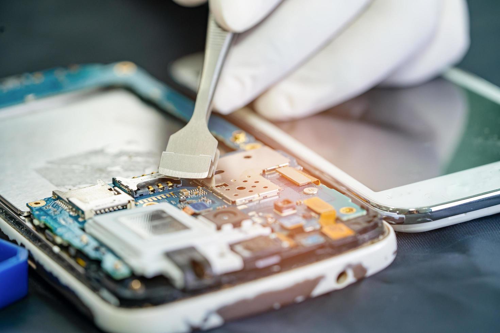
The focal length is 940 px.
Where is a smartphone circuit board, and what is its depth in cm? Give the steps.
Pixel: (202, 226)
Endpoints: (40, 234), (377, 219)
Span in the image = √((377 - 40)² + (234 - 219)²) = 337 px
Real span ≈ 7.7 cm
Depth = focal length × real span / span in the image = 940 × 7.7 / 337 = 21.5 cm
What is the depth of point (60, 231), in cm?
21.5
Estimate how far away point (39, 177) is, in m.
0.254
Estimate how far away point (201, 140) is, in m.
0.243
